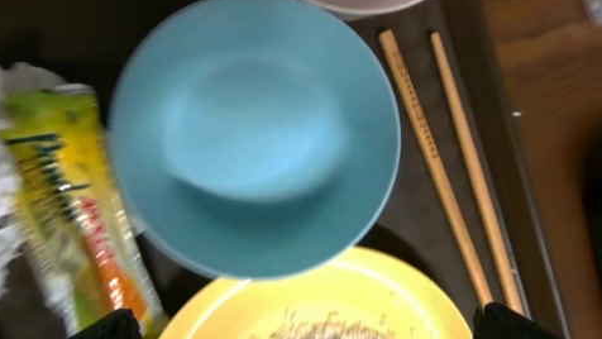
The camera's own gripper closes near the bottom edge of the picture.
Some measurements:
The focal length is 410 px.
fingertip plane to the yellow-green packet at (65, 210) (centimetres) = 8.2
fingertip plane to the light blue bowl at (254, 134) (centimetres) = 12.5
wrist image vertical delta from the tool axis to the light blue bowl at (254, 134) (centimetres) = up by 0.4
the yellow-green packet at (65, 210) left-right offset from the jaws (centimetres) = left by 10.1
